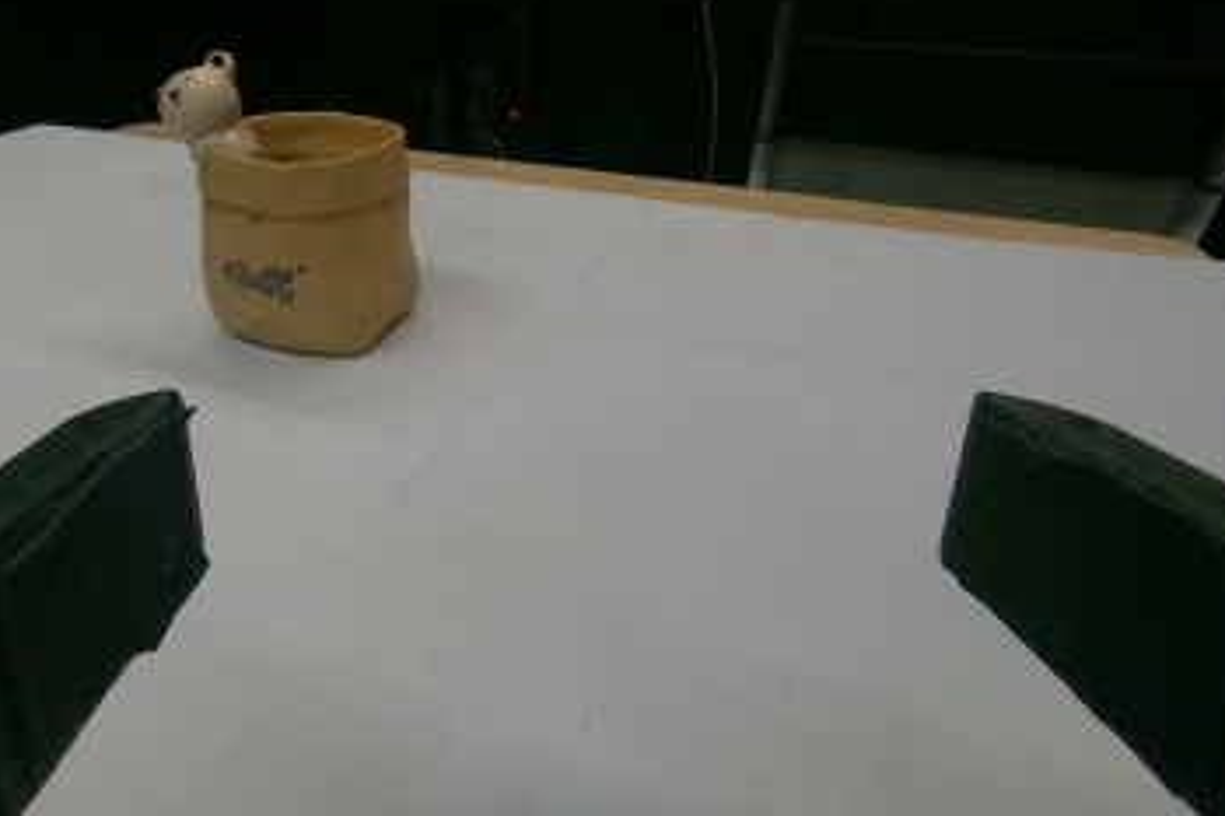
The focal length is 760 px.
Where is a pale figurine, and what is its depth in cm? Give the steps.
Pixel: (194, 96)
Opposite edges: (192, 68), (214, 149)
Size in pixels = √((214 − 192)² + (149 − 68)²) = 84 px
Physical size ≈ 2.7 cm
Depth = focal length × physical size ÷ size in pixels = 760 × 2.7 ÷ 84 = 24.4 cm
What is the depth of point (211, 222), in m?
0.281
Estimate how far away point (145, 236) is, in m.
0.409
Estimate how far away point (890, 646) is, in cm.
18.0
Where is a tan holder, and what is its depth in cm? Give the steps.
Pixel: (309, 250)
Opposite edges: (203, 237), (409, 229)
Size in pixels = √((409 − 203)² + (237 − 229)²) = 206 px
Physical size ≈ 7.7 cm
Depth = focal length × physical size ÷ size in pixels = 760 × 7.7 ÷ 206 = 28.4 cm
